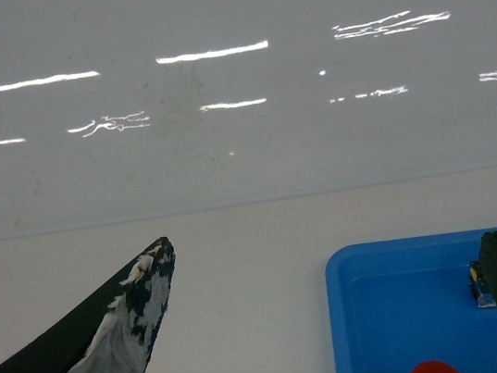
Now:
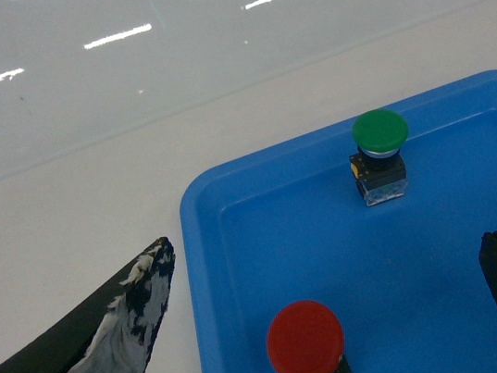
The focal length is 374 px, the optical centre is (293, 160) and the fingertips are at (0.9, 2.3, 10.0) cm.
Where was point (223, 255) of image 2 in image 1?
[353, 317]
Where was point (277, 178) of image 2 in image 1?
[402, 265]
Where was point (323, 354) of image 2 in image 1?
out of view
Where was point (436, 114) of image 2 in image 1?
out of view
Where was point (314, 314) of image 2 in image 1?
[444, 370]
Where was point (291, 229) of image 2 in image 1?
[411, 309]
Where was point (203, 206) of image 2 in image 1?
[343, 273]
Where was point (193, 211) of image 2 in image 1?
[337, 275]
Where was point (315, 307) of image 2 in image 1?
[445, 366]
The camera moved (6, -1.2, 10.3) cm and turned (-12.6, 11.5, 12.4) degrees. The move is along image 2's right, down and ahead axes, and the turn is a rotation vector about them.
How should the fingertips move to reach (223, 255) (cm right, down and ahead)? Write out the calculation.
Same point in image 1: (353, 317)
Lens distortion: small
With the camera's turn undone = (353, 317) rotated by (12.6, -11.5, -12.4) degrees = (298, 218)
Parallax in x = 298 - 223 = 75 px
Pixels from centre = 298 - 293 = 5 px
Depth = (focal length × move right - pixels from centre × move ahead) / parallax = (374 × 6 - 5 × 10.3) / 75 = (2244 - 51.5) / 75 = 2192.5 / 75 = 29.2 cm
Right of the camera = (x - centre x) × depth / focal length = (223 - 293) × 29.2 / 374 = -5.5 cm
Down from the camera = (y - centre y) × depth / focal length = (255 - 160) × 29.2 / 374 = 7.4 cm
Offset = (right, down, depth) - fingertips = (-5.5, 7.4, 29.2) - (0.9, 2.3, 10.0) = (-6.4, 5.1, 19.2) cm
Is that point where the fingertips would close? no
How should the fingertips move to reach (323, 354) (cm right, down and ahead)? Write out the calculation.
Same point in image 1: out of view, so can't triangulate
Depth by eye ≈ 17.3 cm
Right of the camera = (x - centre x) × depth / focal length = (323 - 293) × 17.3 / 374 = 1.4 cm
Down from the camera = (y - centre y) × depth / focal length = (354 - 160) × 17.3 / 374 = 9.0 cm
Offset = (right, down, depth) - fingertips = (1.4, 9.0, 17.3) - (0.9, 2.3, 10.0) = (0.5, 6.7, 7.3) cm
Is that point where the fingertips would close? no
